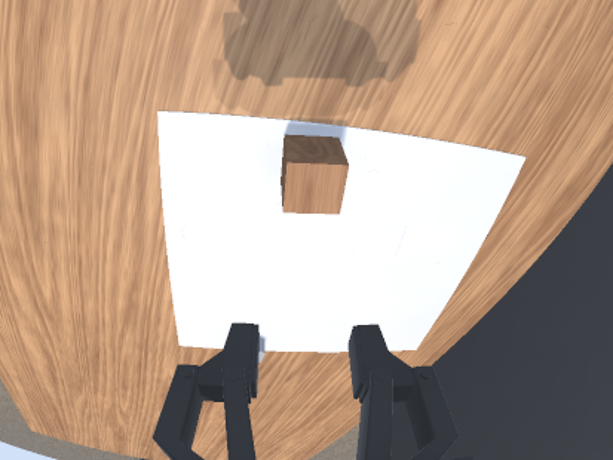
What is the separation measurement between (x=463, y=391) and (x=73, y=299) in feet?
2.29

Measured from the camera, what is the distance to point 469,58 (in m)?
0.21

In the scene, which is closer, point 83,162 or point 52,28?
point 52,28

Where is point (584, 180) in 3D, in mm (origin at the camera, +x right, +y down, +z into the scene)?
(251, -43, 285)

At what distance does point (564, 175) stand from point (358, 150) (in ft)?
0.63

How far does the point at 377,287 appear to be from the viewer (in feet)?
1.12

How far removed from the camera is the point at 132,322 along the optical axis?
35.1 cm

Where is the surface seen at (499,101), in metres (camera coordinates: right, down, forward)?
(0.133, -0.087, 0.233)

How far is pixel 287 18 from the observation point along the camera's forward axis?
19.0 centimetres

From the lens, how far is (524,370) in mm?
564

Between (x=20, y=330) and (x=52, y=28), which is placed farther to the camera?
(x=20, y=330)

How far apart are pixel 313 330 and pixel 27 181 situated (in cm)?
29.2

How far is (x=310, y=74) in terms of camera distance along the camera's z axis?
0.21 m

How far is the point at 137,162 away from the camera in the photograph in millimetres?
239

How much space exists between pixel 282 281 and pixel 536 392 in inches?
19.83

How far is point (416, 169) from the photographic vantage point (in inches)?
10.38
